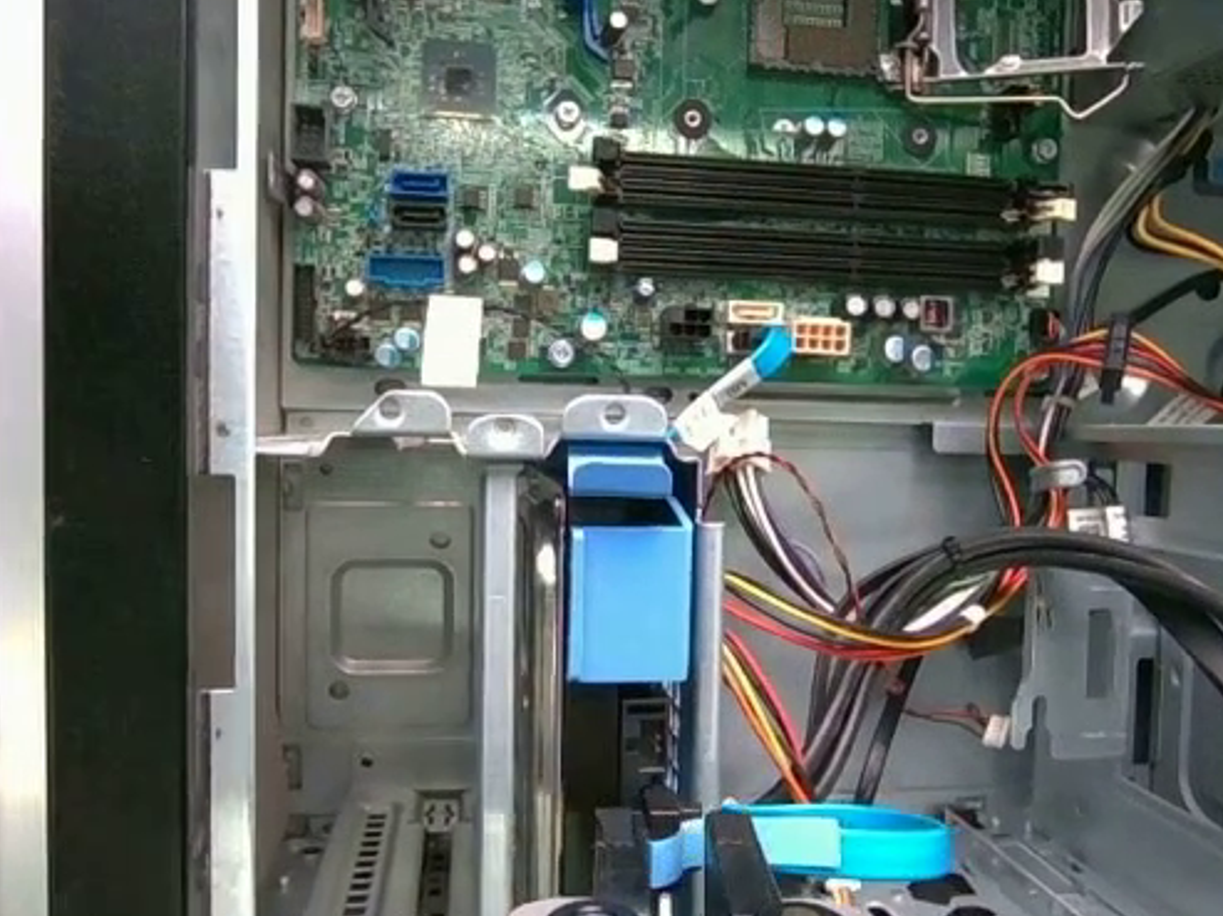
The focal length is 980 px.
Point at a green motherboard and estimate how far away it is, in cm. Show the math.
Pixel: (576, 73)
Edges: (288, 113), (1057, 127)
Size in the image = sqrt((1057 - 288)**2 + (127 - 113)**2) = 769 px
Physical size ~ 24.5 cm
Depth = focal length * physical size / size in the image = 980 * 24.5 / 769 = 31.2 cm
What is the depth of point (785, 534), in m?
0.307
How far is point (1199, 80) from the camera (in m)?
0.294
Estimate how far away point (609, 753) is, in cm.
17.1
